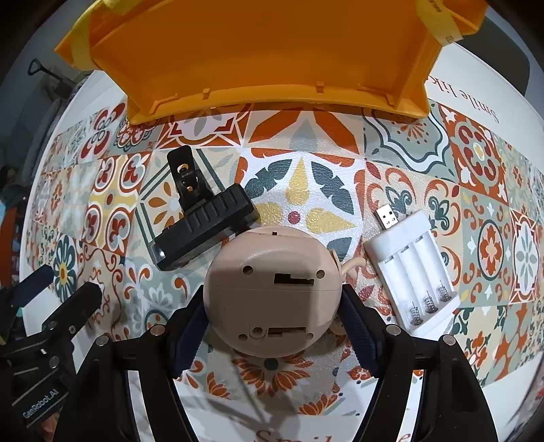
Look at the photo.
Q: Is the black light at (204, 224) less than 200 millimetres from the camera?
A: Yes
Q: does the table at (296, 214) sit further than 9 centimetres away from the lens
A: Yes
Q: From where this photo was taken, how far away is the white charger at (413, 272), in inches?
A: 4.5 inches
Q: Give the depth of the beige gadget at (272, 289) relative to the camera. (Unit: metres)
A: 0.092 metres
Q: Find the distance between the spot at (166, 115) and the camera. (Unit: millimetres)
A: 151 millimetres
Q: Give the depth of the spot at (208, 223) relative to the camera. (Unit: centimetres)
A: 11.4 centimetres
